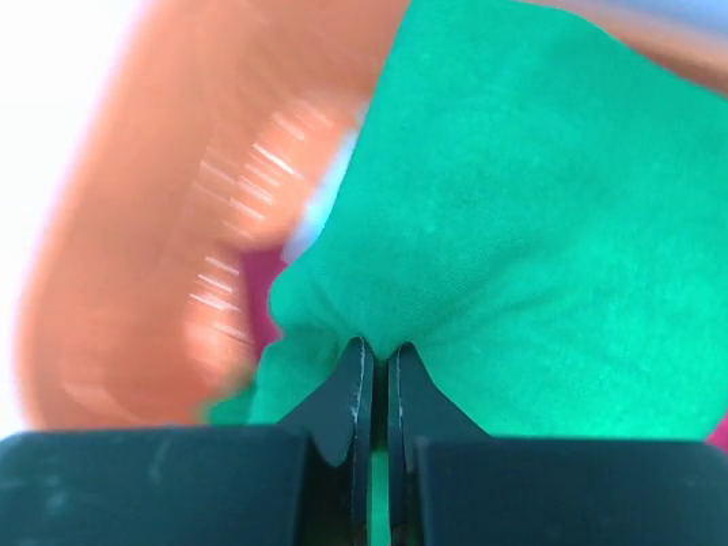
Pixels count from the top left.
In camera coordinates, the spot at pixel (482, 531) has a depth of 0.03 m.
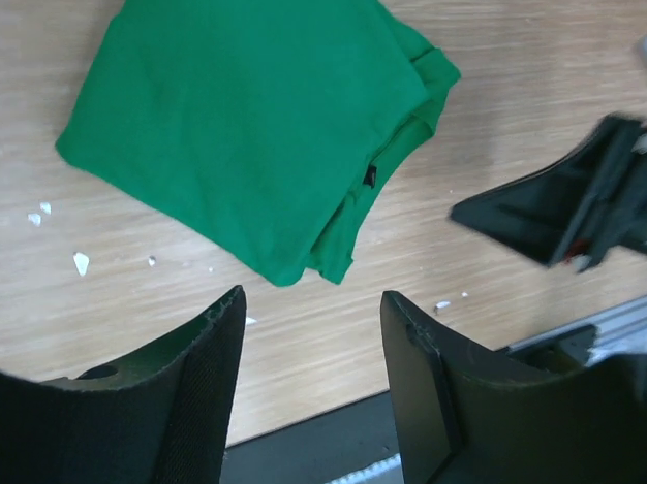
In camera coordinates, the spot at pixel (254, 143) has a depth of 0.30 m.
